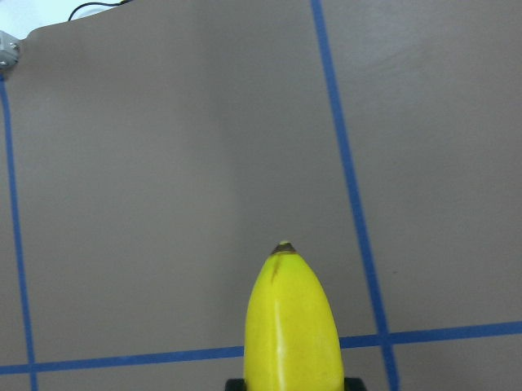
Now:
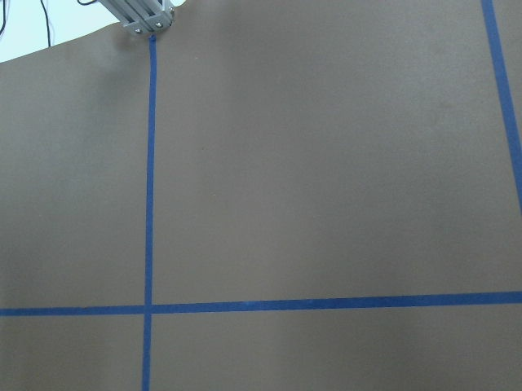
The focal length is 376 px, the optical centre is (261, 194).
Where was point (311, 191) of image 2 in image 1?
[172, 241]
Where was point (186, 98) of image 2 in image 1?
[43, 144]
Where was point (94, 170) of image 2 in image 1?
out of view
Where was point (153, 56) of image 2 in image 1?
[4, 97]
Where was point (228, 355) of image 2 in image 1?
out of view
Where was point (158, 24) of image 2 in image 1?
[3, 63]
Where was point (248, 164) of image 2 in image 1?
[110, 215]
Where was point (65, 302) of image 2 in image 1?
out of view
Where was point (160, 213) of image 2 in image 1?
[32, 270]
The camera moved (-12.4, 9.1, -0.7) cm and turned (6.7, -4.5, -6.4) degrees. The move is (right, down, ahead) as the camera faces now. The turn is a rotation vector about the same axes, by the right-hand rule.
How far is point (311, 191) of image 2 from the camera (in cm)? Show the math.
Same point in image 1: (172, 241)
Lens distortion: small
Without the rotation = (172, 241) rotated by (-6.7, 4.5, 6.4) degrees = (194, 277)
Shift in x = 194 - 311 = -117 px
Pixels from centre = 194 - 261 = -67 px
Depth = (focal length * move right - pixels from centre * move ahead) / shift = (376 * (-12.4) - (-67) * (-0.7)) / (-117) = (-4662.4 - 46.9) / (-117) = -4709.3 / (-117) = 40.3 cm
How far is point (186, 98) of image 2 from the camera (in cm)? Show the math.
Same point in image 1: (43, 144)
Lens distortion: small
Without the rotation = (43, 144) rotated by (-6.7, 4.5, 6.4) degrees = (87, 168)
Shift in x = 87 - 186 = -99 px
Pixels from centre = 87 - 261 = -174 px
Depth = (focal length * move right - pixels from centre * move ahead) / shift = (376 * (-12.4) - (-174) * (-0.7)) / (-99) = (-4662.4 - 121.8) / (-99) = -4784.2 / (-99) = 48.3 cm
